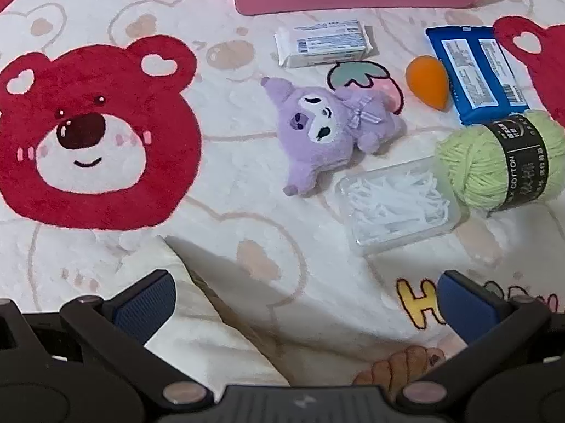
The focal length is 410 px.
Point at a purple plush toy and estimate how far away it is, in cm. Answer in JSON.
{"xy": [320, 126], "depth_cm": 32.3}
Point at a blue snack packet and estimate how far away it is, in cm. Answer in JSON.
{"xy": [485, 92], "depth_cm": 35.8}
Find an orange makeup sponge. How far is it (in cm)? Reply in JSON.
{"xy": [424, 74], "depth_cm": 35.5}
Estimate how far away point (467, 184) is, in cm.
29.6
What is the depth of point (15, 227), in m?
0.305
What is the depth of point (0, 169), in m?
0.326
